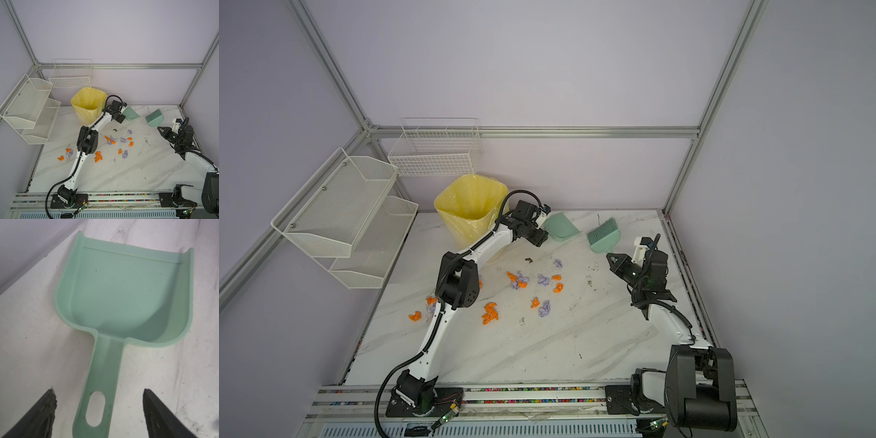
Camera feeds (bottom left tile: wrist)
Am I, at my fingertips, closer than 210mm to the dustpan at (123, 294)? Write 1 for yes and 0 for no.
1
